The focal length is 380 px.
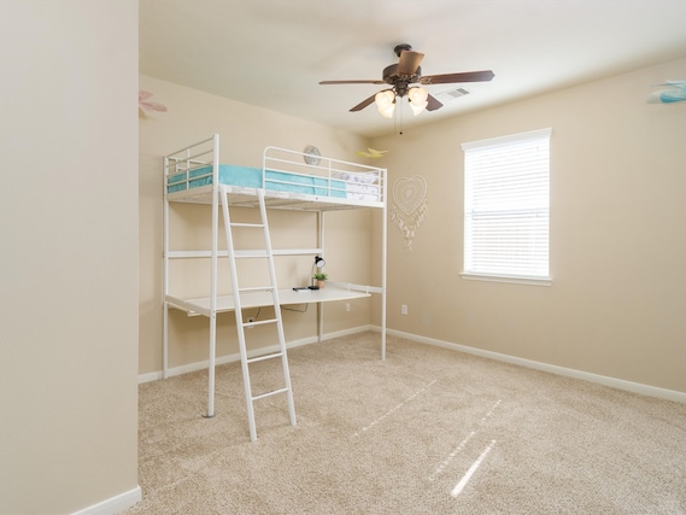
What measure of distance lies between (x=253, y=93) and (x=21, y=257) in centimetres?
263

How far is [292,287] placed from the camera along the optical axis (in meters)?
4.32

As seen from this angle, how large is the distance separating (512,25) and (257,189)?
6.46 feet

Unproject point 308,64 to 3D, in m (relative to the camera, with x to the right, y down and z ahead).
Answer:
(-0.28, -1.50, 2.96)

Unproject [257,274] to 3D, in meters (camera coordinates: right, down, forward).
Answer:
(-0.90, 0.18, 3.97)

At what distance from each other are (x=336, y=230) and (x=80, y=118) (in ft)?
11.1

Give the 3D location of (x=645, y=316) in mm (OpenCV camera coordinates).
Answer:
(2406, 471, 3128)

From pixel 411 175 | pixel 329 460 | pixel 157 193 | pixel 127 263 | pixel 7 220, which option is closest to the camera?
pixel 7 220

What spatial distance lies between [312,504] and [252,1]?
2654mm

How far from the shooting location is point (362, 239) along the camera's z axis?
201 inches

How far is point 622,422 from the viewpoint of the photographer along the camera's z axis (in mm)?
2634

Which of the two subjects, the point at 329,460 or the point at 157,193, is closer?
the point at 329,460

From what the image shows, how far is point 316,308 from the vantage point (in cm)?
456

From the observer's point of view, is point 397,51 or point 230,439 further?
point 397,51

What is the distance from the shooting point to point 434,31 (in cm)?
252

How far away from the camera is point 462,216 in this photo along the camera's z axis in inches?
166

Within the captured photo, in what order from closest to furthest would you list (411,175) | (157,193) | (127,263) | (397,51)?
(127,263)
(397,51)
(157,193)
(411,175)

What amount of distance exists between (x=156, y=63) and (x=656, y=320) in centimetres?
438

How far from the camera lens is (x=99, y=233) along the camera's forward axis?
1598 millimetres

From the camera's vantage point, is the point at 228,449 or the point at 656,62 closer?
the point at 228,449

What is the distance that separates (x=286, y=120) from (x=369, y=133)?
3.97 ft

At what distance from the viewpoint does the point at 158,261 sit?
129 inches

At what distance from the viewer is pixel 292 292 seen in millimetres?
4058
